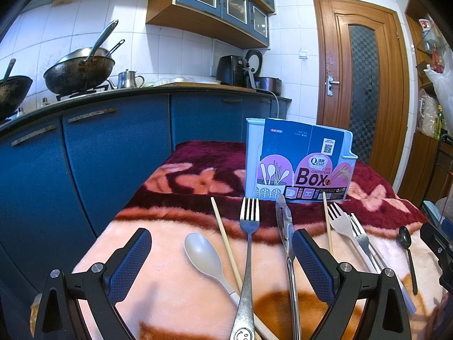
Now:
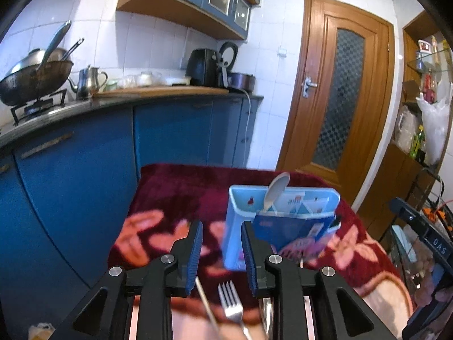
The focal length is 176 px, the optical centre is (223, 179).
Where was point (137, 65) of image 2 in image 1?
[171, 72]
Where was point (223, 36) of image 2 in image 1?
[247, 44]
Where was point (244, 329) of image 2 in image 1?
[260, 245]
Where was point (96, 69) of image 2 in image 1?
[134, 72]
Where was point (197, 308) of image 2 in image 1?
[209, 222]
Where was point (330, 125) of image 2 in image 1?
[357, 120]
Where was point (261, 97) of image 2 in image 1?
[290, 100]
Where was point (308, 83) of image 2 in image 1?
[331, 82]
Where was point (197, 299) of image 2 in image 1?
[211, 215]
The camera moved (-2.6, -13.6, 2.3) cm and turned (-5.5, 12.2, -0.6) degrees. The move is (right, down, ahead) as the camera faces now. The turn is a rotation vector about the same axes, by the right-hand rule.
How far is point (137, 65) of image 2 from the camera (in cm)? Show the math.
Same point in image 1: (171, 72)
Lens distortion: too large to triangulate
Depth by eye ~ 80.5 cm
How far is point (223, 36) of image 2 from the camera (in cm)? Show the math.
Same point in image 1: (247, 44)
Lens distortion: too large to triangulate
Depth by eye ~ 114.9 cm
